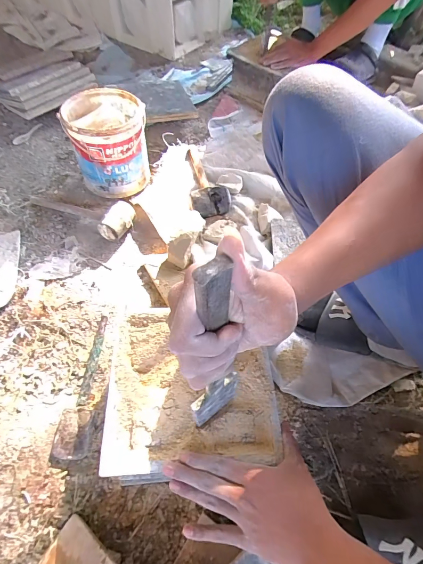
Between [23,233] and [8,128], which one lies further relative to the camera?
[8,128]

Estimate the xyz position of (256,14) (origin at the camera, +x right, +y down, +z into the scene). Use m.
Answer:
(0.208, -1.238, 1.453)

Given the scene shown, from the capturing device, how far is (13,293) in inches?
25.99

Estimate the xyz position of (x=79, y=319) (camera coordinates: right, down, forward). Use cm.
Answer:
(-26.8, 7.5, 63.6)

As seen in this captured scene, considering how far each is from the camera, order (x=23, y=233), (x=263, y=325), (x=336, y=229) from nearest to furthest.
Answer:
1. (x=263, y=325)
2. (x=336, y=229)
3. (x=23, y=233)

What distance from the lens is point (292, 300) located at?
0.637 ft

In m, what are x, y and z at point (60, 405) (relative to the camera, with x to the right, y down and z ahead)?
(-0.262, 0.215, 0.545)

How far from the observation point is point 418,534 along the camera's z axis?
40.5 cm

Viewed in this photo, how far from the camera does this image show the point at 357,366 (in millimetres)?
585

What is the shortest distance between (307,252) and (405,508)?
462 mm

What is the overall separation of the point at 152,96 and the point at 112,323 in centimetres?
73.1

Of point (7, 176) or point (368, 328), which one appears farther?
point (7, 176)

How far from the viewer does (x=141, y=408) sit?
0.415m

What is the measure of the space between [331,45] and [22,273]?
111.8 cm

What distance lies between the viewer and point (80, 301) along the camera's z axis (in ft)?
2.159

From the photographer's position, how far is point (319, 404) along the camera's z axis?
0.546 meters

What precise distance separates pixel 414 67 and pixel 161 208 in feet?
3.777

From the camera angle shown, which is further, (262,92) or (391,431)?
(262,92)

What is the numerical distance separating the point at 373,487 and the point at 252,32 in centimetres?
174.6

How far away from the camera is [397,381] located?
0.556 metres

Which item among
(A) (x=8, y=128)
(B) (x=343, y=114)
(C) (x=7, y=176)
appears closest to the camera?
(B) (x=343, y=114)

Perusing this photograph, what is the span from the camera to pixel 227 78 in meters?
1.142

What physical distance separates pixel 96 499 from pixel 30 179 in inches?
31.00
